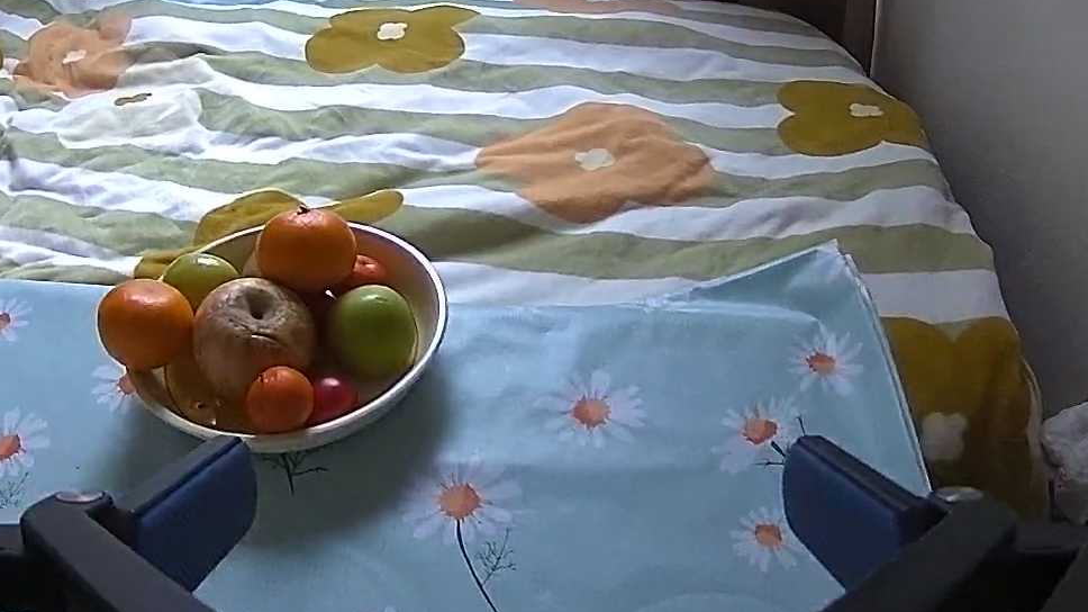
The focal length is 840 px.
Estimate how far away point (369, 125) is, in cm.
112.3
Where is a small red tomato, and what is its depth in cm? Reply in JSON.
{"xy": [337, 399], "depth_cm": 45.0}
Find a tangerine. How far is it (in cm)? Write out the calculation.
Position in the image: (307, 248)
Endpoints: (261, 234), (353, 264)
Size in pixels = sqrt((353 - 261)^2 + (264 - 234)^2) = 97 px
Real size: about 5.9 cm
Depth = focal length * real size / size in pixels = 840 * 5.9 / 97 = 51.1 cm
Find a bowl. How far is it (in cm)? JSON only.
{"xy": [413, 278], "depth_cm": 53.8}
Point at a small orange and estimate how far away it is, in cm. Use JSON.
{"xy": [144, 318], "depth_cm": 44.0}
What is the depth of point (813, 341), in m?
0.521
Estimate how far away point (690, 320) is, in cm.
54.3
